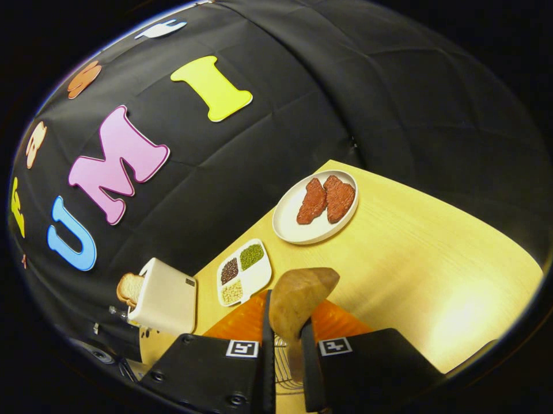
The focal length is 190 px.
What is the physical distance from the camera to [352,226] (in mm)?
298

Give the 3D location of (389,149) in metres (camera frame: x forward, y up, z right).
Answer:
(0.624, 0.275, 0.463)

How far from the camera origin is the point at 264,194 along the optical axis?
25.45 inches

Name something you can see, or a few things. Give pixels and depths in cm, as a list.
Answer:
- pale wooden desk (431,241): 18.2 cm

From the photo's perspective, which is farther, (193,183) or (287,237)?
(193,183)

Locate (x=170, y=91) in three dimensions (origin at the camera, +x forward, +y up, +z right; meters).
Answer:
(0.414, 0.434, -0.355)

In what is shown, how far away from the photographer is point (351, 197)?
12.49 inches

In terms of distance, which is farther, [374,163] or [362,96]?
[374,163]

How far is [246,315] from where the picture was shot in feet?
0.32

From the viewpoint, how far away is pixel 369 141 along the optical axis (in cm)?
66.0

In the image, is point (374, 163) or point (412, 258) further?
point (374, 163)

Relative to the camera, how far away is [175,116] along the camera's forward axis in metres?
0.45

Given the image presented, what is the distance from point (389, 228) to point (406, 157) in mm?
567

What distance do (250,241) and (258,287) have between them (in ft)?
0.48

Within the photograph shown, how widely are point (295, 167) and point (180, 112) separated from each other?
0.47m

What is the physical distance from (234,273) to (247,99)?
601mm

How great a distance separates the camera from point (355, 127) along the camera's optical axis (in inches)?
25.86

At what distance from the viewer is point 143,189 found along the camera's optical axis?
477 mm
